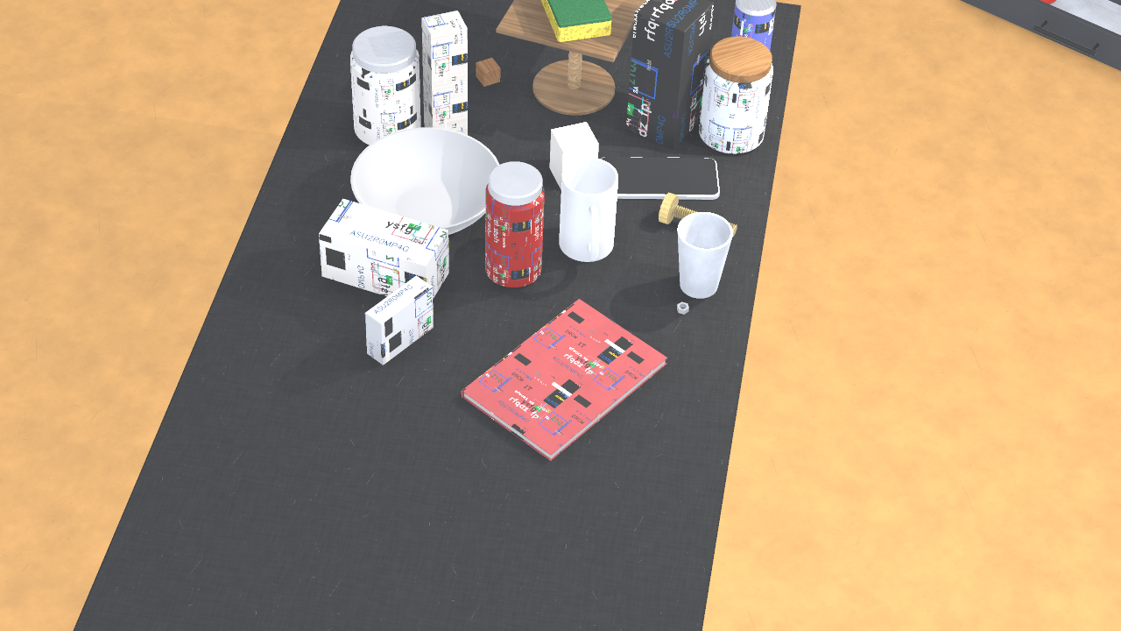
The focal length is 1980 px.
* **the jar at (514, 224) depth estimate:** 7.5 ft
* **the phone at (666, 177) z-depth:** 8.3 ft
* **straight-line distance the phone at (666, 177) to the spot at (367, 280):** 1.4 ft
* **the box at (668, 68) camera depth:** 8.1 ft
